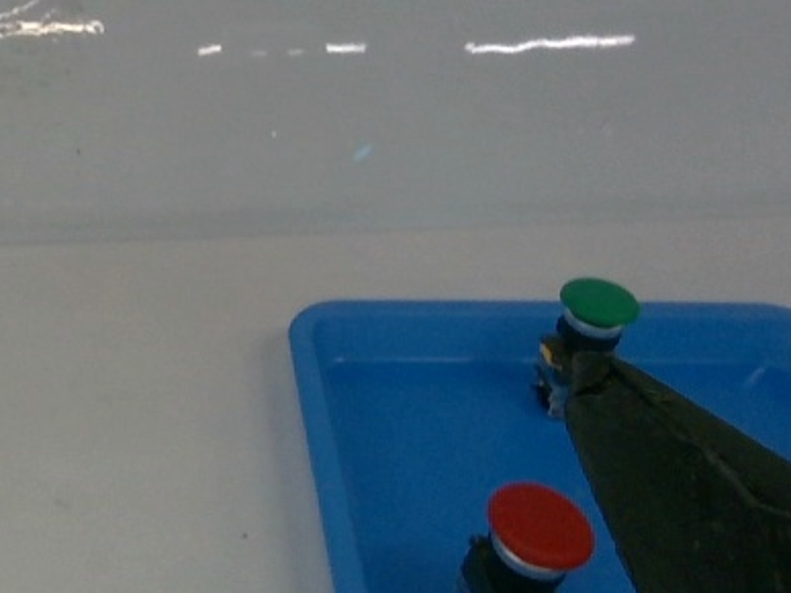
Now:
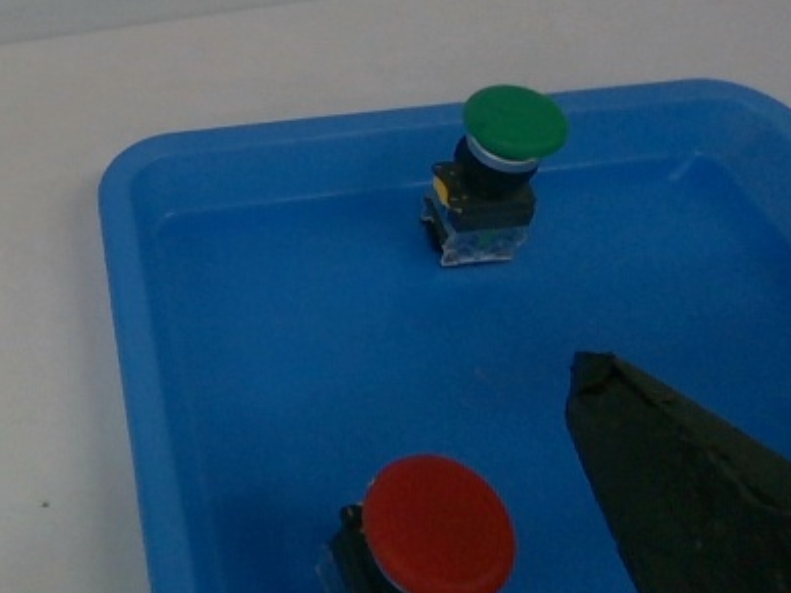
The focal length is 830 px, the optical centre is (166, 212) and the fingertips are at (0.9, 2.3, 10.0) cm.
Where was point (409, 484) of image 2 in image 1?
[520, 500]
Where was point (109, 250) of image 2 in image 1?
[298, 372]
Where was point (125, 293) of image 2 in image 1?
[313, 395]
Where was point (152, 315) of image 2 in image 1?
[332, 414]
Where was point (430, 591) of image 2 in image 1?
[534, 561]
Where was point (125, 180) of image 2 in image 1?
[308, 327]
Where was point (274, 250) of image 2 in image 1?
[419, 393]
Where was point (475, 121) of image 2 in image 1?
[569, 298]
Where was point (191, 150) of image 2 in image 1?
[357, 311]
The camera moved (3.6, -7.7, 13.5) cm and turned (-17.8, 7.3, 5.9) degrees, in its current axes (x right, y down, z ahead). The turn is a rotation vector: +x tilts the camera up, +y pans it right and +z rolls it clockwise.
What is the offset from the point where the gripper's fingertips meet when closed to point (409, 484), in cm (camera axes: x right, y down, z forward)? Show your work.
Same point in image 1: (520, 500)
Lens distortion: small
With the camera's turn undone = (520, 500) rotated by (17.8, -7.3, -5.9) degrees = (399, 196)
Shift in y = 196 - 484 = -288 px
Pixels from centre = 196 - 212 = -16 px
Depth = (focal length * move down - pixels from centre * move ahead) / shift = (830 * (-7.7) - (-16) * 13.5) / (-288) = (-6391 - (-216)) / (-288) = -6175 / (-288) = 21.4 cm
Right of the camera = (x - centre x) * depth / focal length = (409 - 166) * 21.4 / 830 = 6.3 cm
Down from the camera = (y - centre y) * depth / focal length = (484 - 212) * 21.4 / 830 = 7.0 cm
From the fingertips = (right, down, depth) - fingertips = (6.3, 7.0, 21.4) - (0.9, 2.3, 10.0) = (5.4, 4.7, 11.4) cm
Is that point where the fingertips would close? no
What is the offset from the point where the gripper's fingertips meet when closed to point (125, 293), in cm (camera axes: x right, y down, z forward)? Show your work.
Same point in image 1: (313, 395)
Lens distortion: small
With the camera's turn undone = (313, 395) rotated by (17.8, -7.3, -5.9) degrees = (208, 123)
Shift in y = 123 - 293 = -170 px
Pixels from centre = 123 - 212 = -89 px
Depth = (focal length * move down - pixels from centre * move ahead) / shift = (830 * (-7.7) - (-89) * 13.5) / (-170) = (-6391 - (-1201.5)) / (-170) = -5189.5 / (-170) = 30.5 cm
Right of the camera = (x - centre x) * depth / focal length = (125 - 166) * 30.5 / 830 = -1.5 cm
Down from the camera = (y - centre y) * depth / focal length = (293 - 212) * 30.5 / 830 = 3.0 cm
From the fingertips = (right, down, depth) - fingertips = (-1.5, 3.0, 30.5) - (0.9, 2.3, 10.0) = (-2.4, 0.7, 20.5) cm
Is that point where the fingertips would close? no
